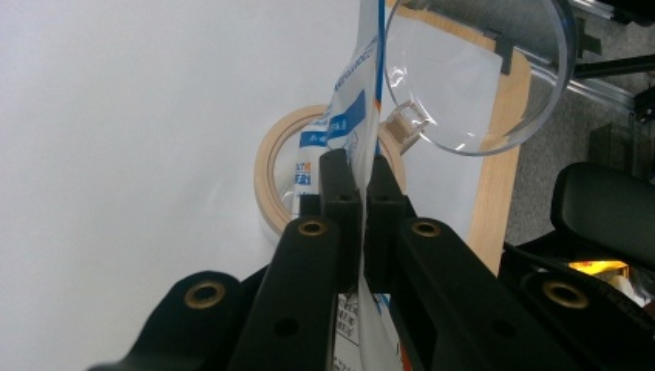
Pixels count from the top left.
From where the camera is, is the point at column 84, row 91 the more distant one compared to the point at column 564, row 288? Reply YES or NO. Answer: YES
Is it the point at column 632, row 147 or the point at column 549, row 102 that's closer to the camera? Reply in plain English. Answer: When the point at column 632, row 147 and the point at column 549, row 102 are compared by distance to the camera, the closer is the point at column 549, row 102.
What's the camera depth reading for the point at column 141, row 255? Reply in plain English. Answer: The picture puts the point at column 141, row 255 at a depth of 23.2 centimetres.
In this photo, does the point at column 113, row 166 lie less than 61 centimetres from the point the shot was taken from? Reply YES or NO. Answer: YES
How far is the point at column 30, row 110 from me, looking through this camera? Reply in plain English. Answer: The distance between the lens and the point at column 30, row 110 is 24.6 centimetres.
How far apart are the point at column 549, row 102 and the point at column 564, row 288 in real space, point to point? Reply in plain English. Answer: In the real scene, the point at column 549, row 102 and the point at column 564, row 288 are separated by 8.2 centimetres, point to point.
